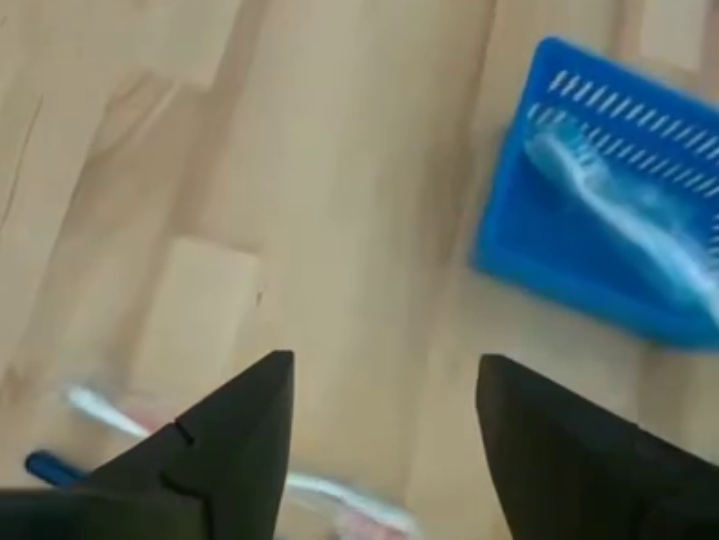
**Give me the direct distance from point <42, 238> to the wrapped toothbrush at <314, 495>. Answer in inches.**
about 6.7in

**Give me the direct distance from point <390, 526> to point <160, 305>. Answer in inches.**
about 5.7in

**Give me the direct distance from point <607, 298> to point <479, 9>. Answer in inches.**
about 7.4in

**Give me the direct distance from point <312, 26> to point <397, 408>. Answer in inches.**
about 8.1in

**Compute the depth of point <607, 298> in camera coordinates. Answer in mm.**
about 255mm

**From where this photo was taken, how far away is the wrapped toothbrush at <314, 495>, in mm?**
about 262mm

